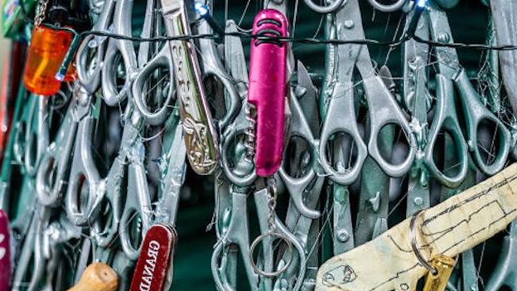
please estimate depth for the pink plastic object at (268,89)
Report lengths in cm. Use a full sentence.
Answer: In this image, the depth of the pink plastic object at (268,89) is roughly 71.9 cm.
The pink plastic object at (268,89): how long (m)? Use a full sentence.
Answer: Along its longest axis, the pink plastic object at (268,89) measures 0.087 m.
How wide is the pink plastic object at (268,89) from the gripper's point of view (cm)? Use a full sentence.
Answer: The pink plastic object at (268,89) is approximately 1.8 cm in width.
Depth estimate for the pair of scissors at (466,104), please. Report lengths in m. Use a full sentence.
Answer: In camera coordinates, the pair of scissors at (466,104) has a depth of 0.748 m.
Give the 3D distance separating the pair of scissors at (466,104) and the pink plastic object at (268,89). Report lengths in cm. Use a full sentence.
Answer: The straight-line distance between the pair of scissors at (466,104) and the pink plastic object at (268,89) is 11.1 cm.
